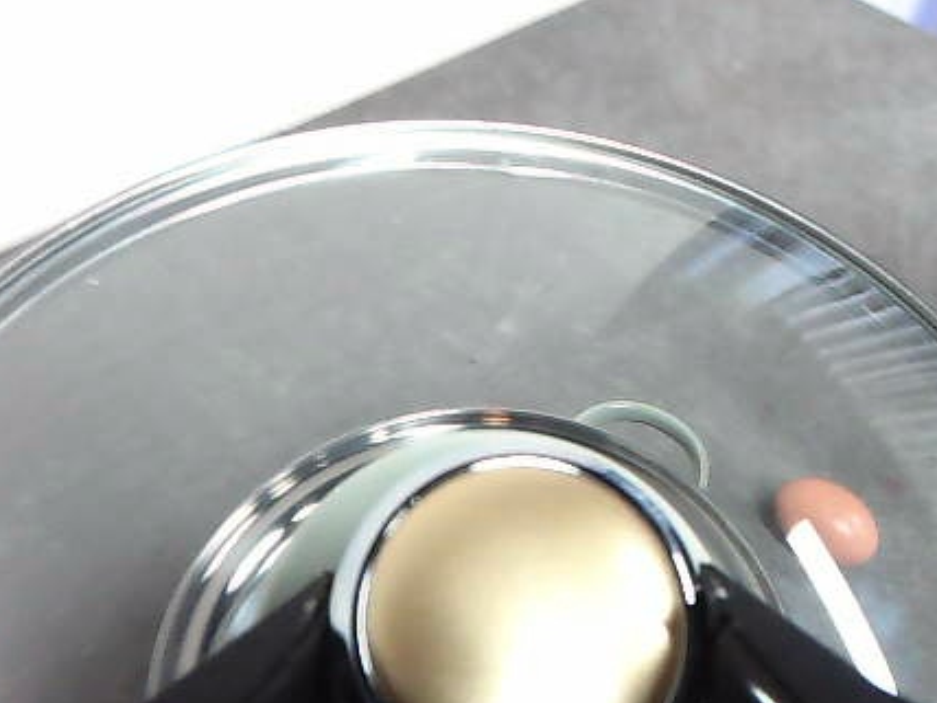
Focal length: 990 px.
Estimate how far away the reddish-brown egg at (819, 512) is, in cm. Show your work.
Actual size ≈ 6.4 cm
Opposite edges: (780, 488), (877, 547)
Size in the image = √((877 − 780)² + (547 − 488)²) = 114 px
Distance from the camera = focal length × actual size / size in the image = 990 × 6.4 / 114 = 55.6 cm
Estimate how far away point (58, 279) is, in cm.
22.3
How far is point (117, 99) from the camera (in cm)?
69.3
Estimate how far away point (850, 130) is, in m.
0.834
